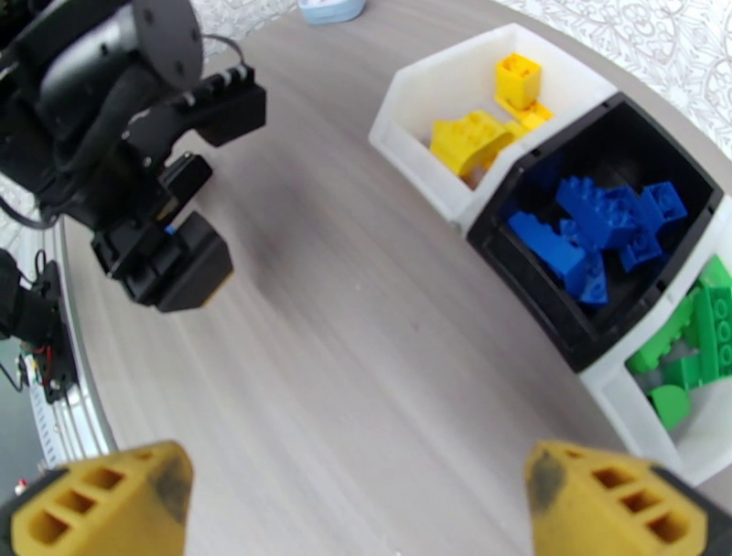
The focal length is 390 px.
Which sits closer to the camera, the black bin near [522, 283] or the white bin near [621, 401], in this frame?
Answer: Should be the white bin.
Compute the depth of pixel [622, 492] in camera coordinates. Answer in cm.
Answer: Around 6cm.
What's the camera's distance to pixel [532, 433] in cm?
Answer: Estimated at 22cm.
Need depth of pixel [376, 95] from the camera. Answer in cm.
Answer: Roughly 37cm from the viewpoint.
